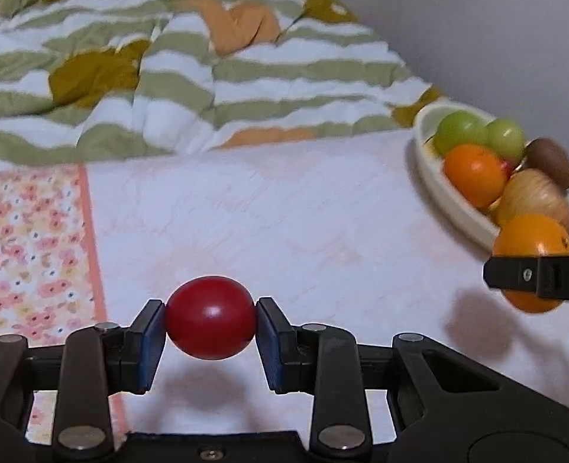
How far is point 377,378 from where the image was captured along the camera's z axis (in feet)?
0.35

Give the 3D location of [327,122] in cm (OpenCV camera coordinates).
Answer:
(6.8, -16.5, 66.4)

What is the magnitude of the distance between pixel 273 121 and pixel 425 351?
0.62 meters

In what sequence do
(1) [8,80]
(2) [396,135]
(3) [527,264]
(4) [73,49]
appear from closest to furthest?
(3) [527,264] < (2) [396,135] < (1) [8,80] < (4) [73,49]

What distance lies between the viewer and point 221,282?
153mm

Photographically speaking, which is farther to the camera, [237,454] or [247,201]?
[247,201]

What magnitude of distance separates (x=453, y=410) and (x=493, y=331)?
0.863 feet

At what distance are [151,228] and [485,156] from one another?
0.28 meters

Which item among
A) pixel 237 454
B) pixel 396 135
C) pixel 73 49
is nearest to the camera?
pixel 237 454

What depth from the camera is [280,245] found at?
29.3 cm

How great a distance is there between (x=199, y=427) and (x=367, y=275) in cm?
15.1

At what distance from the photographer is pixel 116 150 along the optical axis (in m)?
0.50

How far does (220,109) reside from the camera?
2.284 ft

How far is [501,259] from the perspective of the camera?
8.08 inches

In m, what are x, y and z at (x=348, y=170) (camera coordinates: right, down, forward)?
(0.053, -0.049, 0.363)

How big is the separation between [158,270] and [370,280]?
0.14 meters

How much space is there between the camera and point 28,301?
0.704ft

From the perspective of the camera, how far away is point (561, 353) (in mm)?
304

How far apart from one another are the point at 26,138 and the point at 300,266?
1.506ft

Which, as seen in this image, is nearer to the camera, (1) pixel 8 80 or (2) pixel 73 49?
(1) pixel 8 80

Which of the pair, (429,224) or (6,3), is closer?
(429,224)

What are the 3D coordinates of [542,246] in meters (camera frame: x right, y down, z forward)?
(0.145, 0.010, 0.217)

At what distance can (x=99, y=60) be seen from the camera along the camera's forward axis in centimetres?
63.9
